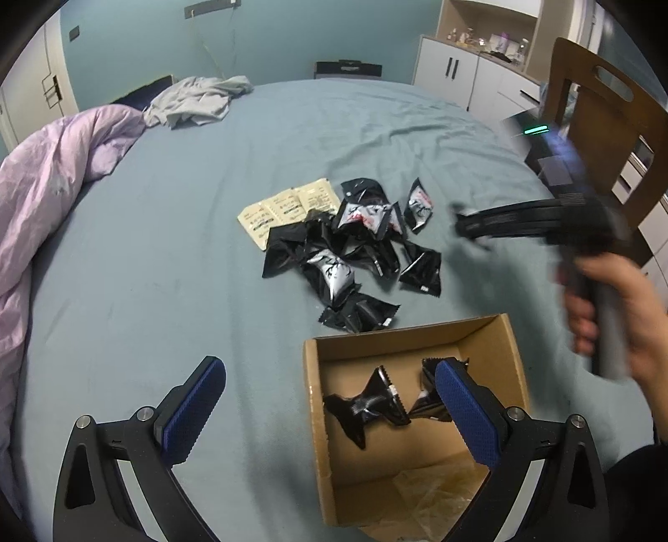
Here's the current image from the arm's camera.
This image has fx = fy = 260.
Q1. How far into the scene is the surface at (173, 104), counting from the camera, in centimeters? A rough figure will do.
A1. 49 centimeters.

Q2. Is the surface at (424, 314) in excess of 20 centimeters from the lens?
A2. Yes.

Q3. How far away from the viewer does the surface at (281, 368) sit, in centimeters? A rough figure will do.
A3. 23 centimeters.

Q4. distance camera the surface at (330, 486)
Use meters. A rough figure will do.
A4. 0.12 meters.

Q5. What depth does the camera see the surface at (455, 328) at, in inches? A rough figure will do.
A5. 8 inches.

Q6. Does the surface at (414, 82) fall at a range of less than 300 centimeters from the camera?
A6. Yes.

